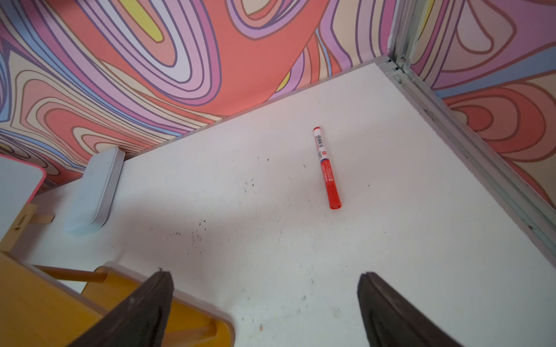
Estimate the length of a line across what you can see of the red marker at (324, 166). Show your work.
Actual size ~ 14.7 cm
Edges: (314, 127), (336, 209)
Size in the image = sqrt((336 - 314)**2 + (209 - 127)**2) = 85 px
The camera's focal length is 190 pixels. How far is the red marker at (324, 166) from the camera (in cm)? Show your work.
Depth = focal length * actual size / size in the image = 190 * 14.7 / 85 = 32.9 cm
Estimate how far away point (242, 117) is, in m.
0.454
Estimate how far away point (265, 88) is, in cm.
45.7
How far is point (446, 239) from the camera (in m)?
0.232
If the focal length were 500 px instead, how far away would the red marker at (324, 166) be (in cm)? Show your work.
Depth = focal length * actual size / size in the image = 500 * 14.7 / 85 = 86.5 cm
